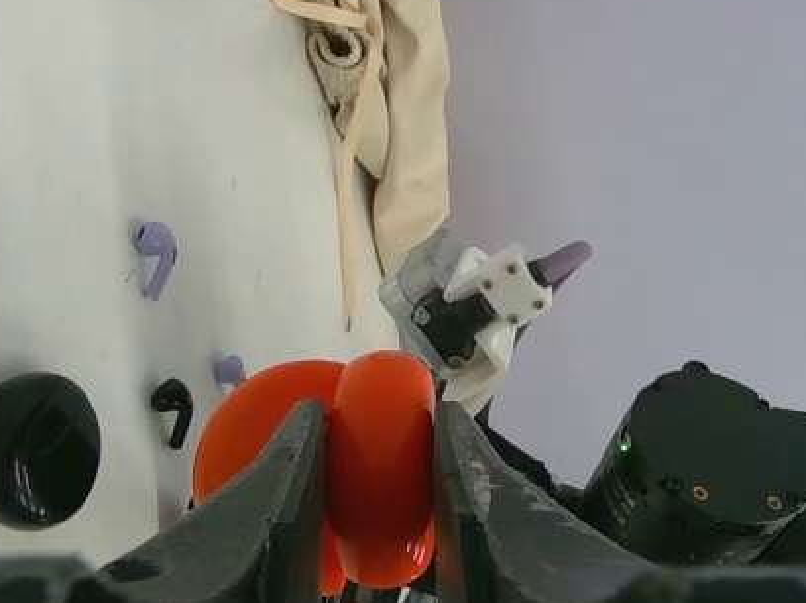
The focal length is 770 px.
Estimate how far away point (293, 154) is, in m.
0.53
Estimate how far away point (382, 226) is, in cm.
71.2
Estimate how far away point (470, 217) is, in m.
0.85
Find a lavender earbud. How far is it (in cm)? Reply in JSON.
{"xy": [154, 238], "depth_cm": 32.4}
